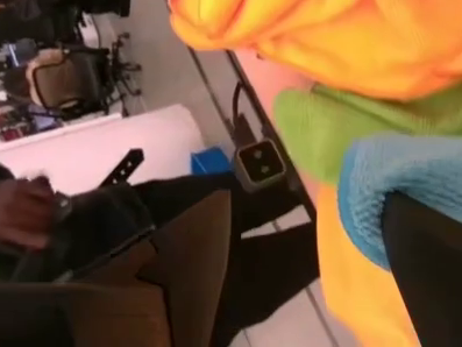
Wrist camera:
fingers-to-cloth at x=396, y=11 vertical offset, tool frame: Up: 5 centimeters.
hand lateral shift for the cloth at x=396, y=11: Right: 6 centimeters.
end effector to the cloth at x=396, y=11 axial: 13 centimeters.
